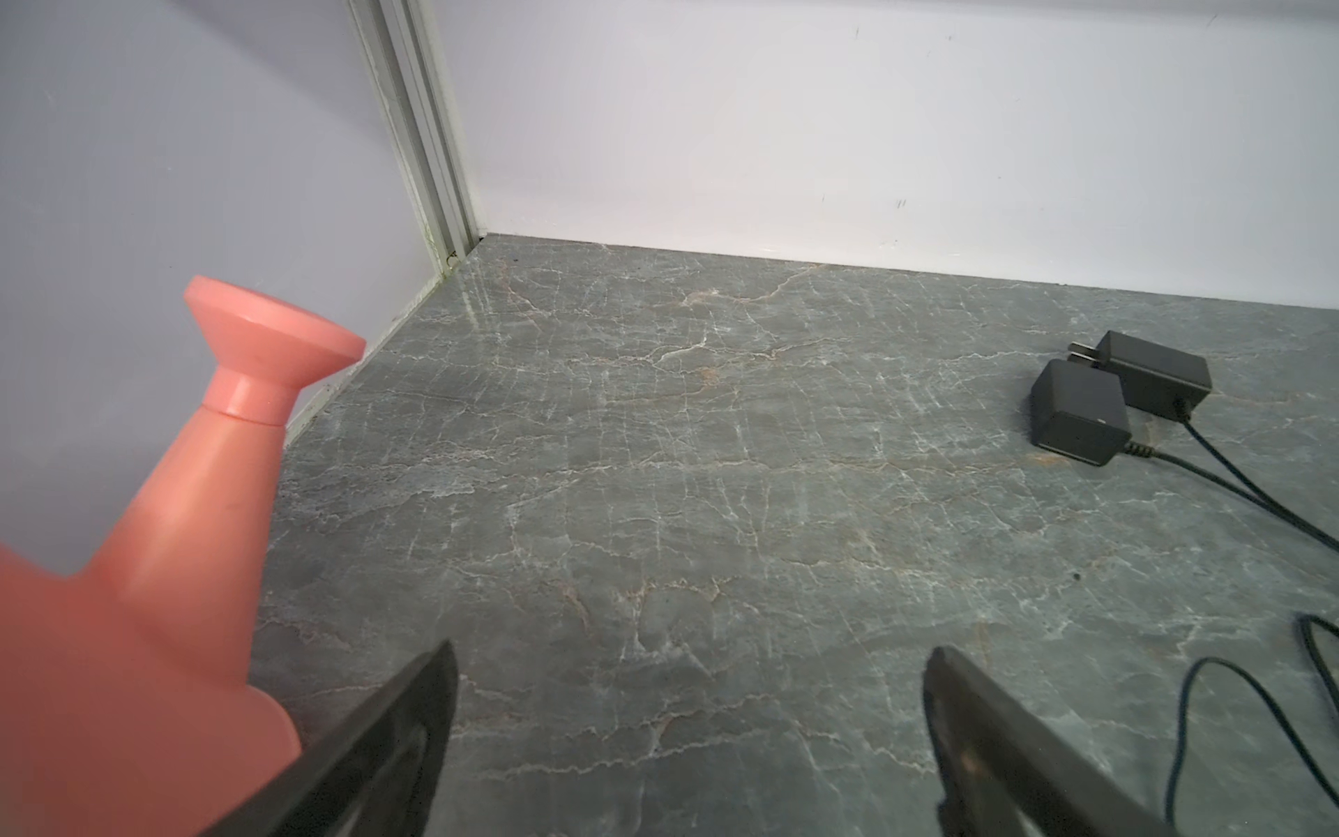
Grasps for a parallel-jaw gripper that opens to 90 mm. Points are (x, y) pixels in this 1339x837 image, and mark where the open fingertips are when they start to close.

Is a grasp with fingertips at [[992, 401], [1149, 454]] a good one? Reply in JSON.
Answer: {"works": true}

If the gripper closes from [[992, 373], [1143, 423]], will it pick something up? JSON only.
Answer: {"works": true}

